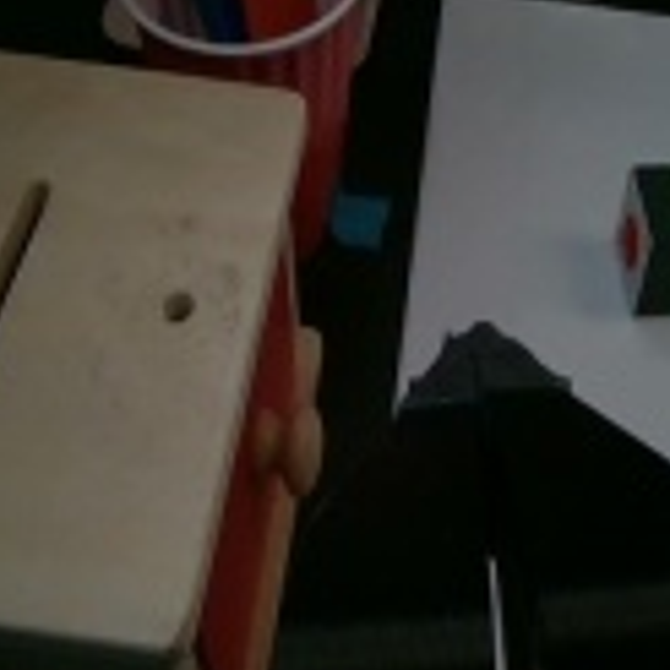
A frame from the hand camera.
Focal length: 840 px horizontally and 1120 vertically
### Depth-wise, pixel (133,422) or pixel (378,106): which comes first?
pixel (133,422)

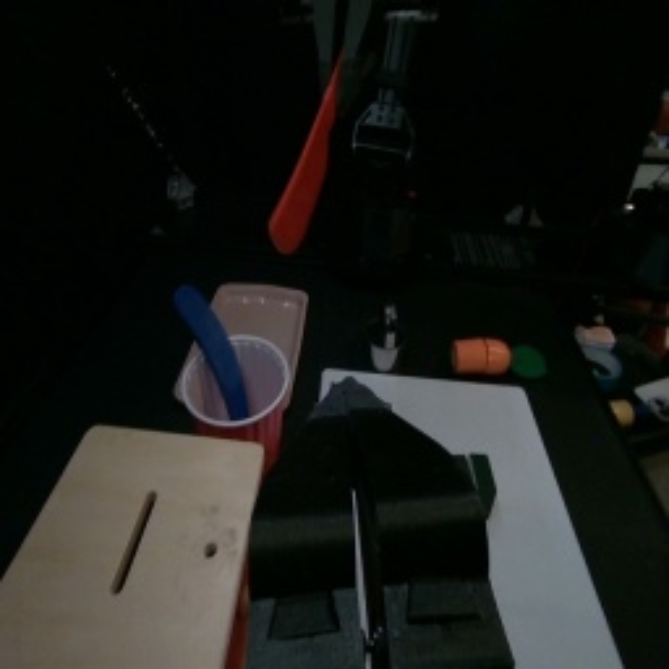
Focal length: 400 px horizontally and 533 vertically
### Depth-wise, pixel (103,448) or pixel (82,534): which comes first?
pixel (82,534)

